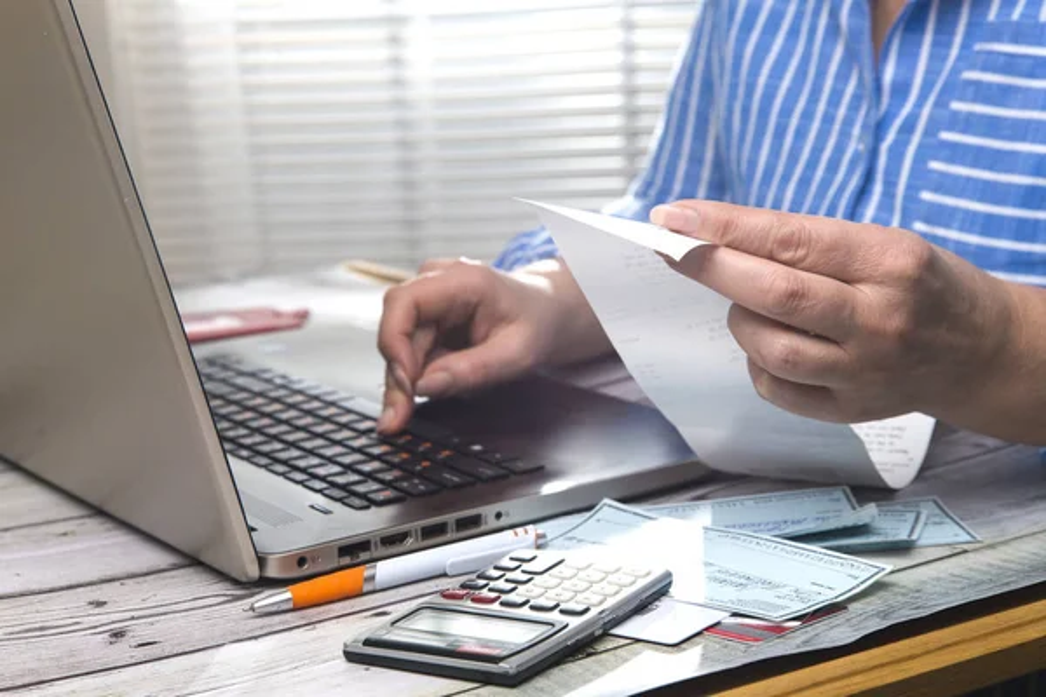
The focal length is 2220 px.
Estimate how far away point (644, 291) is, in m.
1.031
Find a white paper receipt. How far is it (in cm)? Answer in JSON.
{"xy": [713, 363], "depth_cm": 107.2}
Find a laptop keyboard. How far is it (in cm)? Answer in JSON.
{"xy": [337, 441], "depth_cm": 114.2}
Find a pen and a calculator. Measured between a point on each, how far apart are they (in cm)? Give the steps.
Pen: pixel (401, 568), depth ≈ 98.5 cm
Calculator: pixel (515, 615), depth ≈ 91.0 cm
Gap across the image ≈ 5.2 cm
Depth gap = 98.5 − 91.0 = 7.5 cm
Total distance = √(gap across the image² + depth gap²) = √(5.2² + 7.5²) = 9.1 cm
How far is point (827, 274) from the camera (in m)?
0.984
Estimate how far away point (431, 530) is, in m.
1.016
